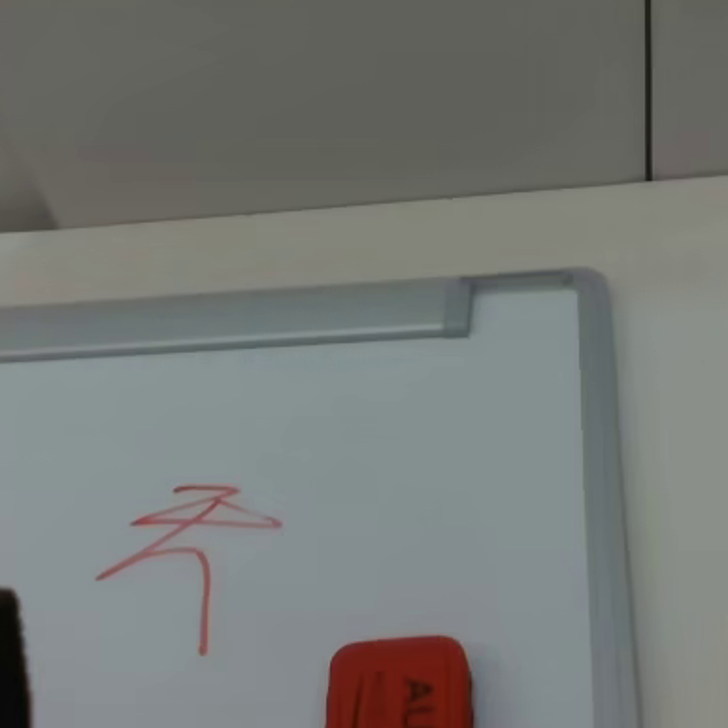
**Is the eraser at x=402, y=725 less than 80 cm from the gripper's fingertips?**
yes

